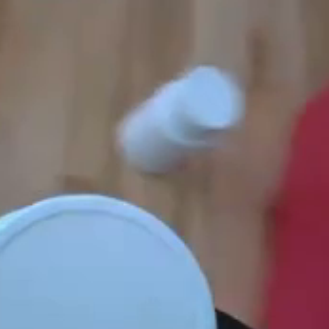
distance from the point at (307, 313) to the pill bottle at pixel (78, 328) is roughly 11.6 inches
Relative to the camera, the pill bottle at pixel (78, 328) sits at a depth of 3.0 inches.
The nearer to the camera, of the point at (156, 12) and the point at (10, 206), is the point at (10, 206).
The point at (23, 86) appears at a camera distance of 14.5 inches.
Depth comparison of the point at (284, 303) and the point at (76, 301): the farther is the point at (284, 303).
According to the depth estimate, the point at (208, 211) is 16.0 inches from the camera.
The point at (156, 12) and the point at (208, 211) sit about 5.5 inches from each other.
